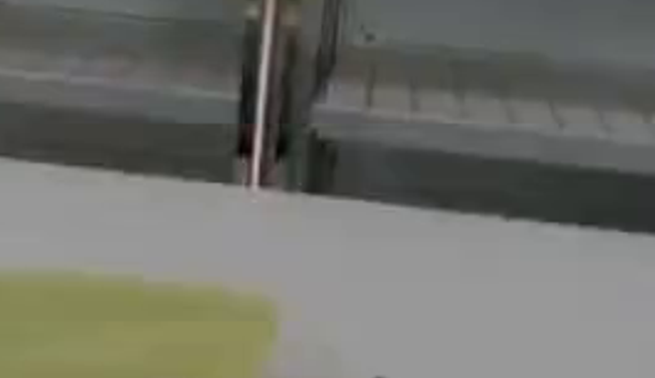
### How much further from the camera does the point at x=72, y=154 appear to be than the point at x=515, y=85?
The offset in depth of the point at x=72, y=154 relative to the point at x=515, y=85 is 0.20 m.

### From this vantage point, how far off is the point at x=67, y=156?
The point at x=67, y=156 has a depth from the camera of 1.38 m.

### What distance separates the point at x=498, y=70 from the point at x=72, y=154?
From the point at x=498, y=70 to the point at x=72, y=154 it is 0.71 m.

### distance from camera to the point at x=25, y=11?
The distance between the camera and the point at x=25, y=11 comes out to 1.34 m.

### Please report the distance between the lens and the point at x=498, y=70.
The estimated depth of the point at x=498, y=70 from the camera is 1.27 m.

